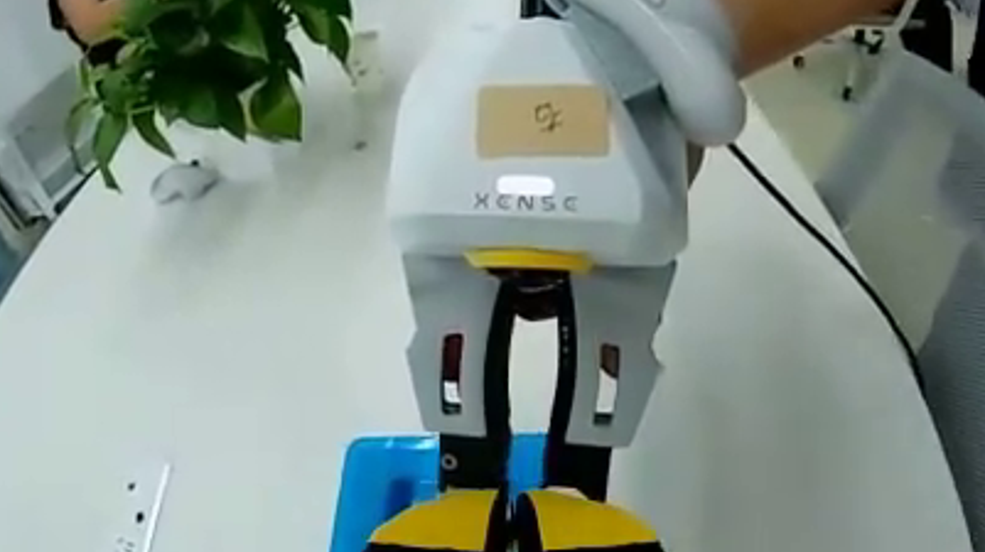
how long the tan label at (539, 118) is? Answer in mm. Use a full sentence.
Measured end to end, the tan label at (539, 118) is approximately 25 mm.
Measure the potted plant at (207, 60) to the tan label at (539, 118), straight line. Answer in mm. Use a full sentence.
The distance from the potted plant at (207, 60) to the tan label at (539, 118) is 514 mm.
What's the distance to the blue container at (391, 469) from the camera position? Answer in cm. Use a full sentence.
The blue container at (391, 469) appears at a camera distance of 29.3 cm.
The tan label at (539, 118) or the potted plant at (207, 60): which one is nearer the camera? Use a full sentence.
Weighing the tan label at (539, 118) against the potted plant at (207, 60) for camera distance, the nearer is the tan label.
